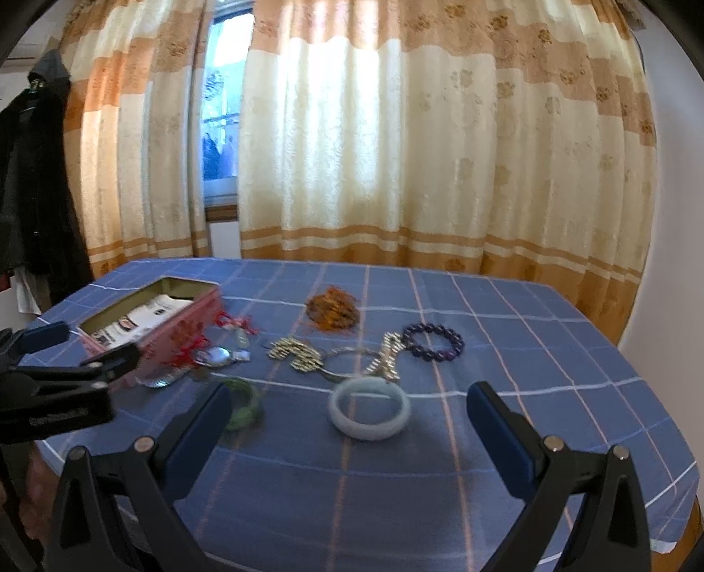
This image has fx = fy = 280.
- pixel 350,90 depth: 0.750 m
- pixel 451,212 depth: 0.867 m
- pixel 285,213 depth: 0.860 m
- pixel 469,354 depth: 0.323 m
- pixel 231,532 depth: 0.118 m
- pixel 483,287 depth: 0.536 m
